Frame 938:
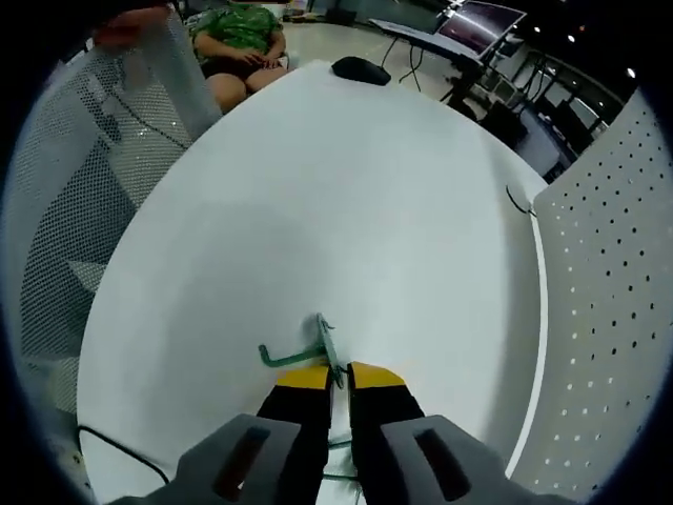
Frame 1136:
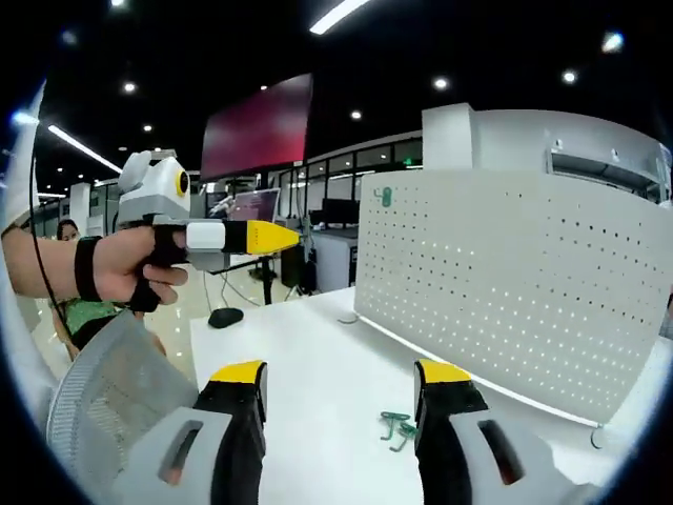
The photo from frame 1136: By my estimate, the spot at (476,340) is 32.3 centimeters from the camera.
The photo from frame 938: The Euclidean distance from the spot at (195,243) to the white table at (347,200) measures 12.0 centimeters.
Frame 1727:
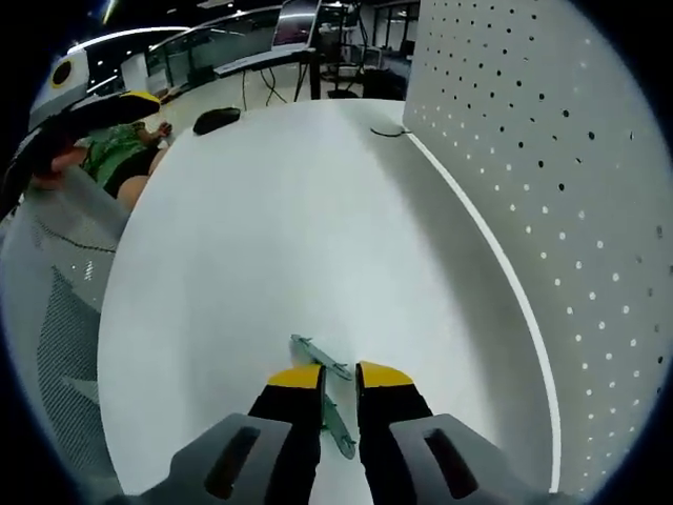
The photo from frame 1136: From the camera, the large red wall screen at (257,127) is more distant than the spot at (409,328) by 20.8 centimeters.
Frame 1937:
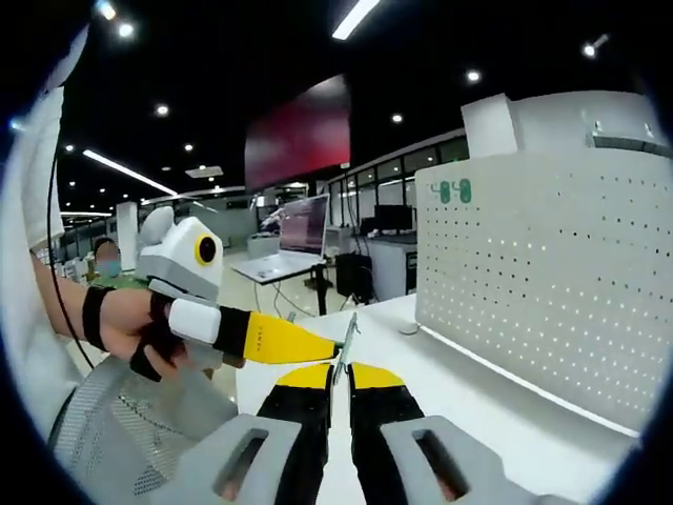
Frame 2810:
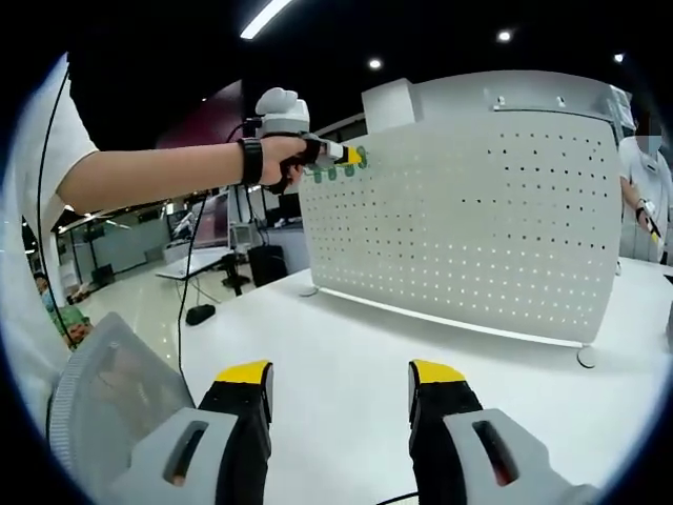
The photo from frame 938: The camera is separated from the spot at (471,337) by 14.7 centimeters.
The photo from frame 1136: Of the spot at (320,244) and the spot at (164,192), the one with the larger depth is the spot at (320,244).
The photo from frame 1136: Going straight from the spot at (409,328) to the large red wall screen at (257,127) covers 80.0 centimeters.
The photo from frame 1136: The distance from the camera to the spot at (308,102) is 57.1 centimeters.
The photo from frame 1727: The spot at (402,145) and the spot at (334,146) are 9.8 centimeters apart.
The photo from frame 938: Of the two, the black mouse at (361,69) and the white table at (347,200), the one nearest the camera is the white table.
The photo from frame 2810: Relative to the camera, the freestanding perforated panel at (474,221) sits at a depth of 30.2 centimeters.
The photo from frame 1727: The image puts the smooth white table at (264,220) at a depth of 19.3 centimeters.
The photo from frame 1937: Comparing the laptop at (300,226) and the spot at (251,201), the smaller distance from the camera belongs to the laptop at (300,226).
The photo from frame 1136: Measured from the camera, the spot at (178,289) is 249.5 centimeters away.
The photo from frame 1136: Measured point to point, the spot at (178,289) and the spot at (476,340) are 333.1 centimeters apart.
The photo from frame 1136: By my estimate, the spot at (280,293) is 277.1 centimeters from the camera.
